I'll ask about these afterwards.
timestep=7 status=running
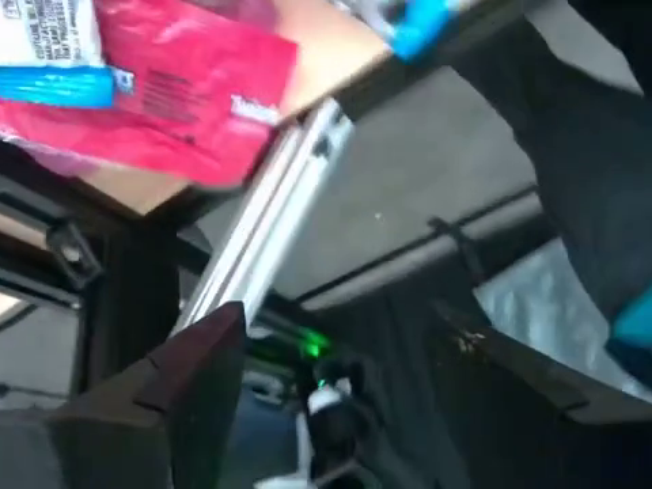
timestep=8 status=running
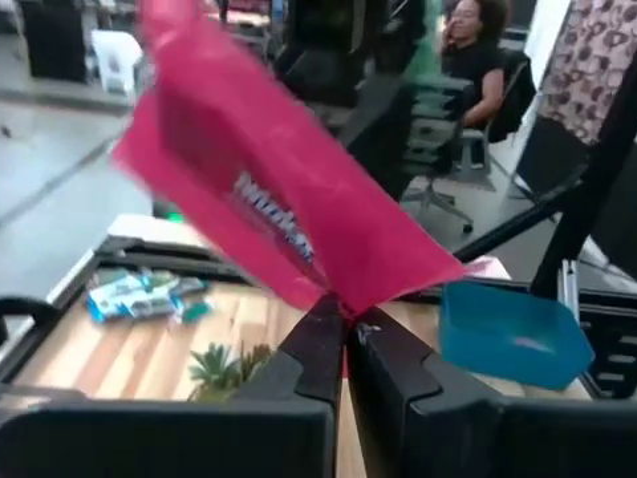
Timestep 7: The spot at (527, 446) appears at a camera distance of 2.7 inches.
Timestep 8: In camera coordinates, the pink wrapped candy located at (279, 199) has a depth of 4.0 inches.
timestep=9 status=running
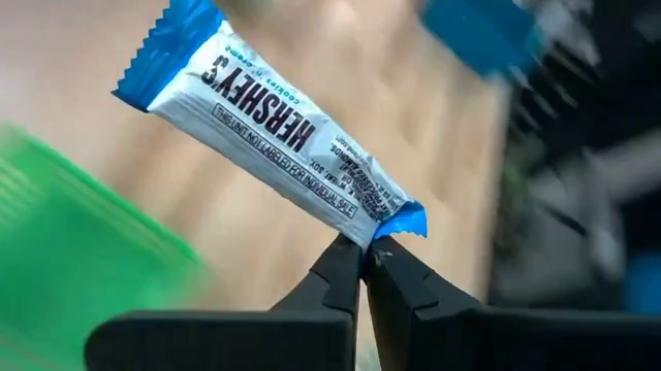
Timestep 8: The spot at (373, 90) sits 9.4 inches from the camera.
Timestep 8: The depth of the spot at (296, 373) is 2.6 inches.
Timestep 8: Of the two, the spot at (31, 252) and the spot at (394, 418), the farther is the spot at (31, 252).
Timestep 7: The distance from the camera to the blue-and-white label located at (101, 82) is 5.1 inches.
